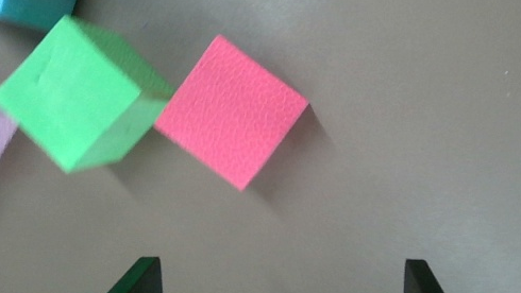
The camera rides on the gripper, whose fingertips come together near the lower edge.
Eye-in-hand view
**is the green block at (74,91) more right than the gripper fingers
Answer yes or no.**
no

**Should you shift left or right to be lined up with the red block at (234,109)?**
Confirmed: left.

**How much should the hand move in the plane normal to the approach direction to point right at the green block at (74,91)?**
It's 11.9 centimeters left and 7.6 centimeters up.

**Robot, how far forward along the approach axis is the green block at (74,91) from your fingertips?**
6.8 centimeters forward.

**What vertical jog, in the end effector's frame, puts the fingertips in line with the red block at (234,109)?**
Shift 6.6 centimeters up.

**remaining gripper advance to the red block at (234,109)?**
I'd say 6.3 centimeters.

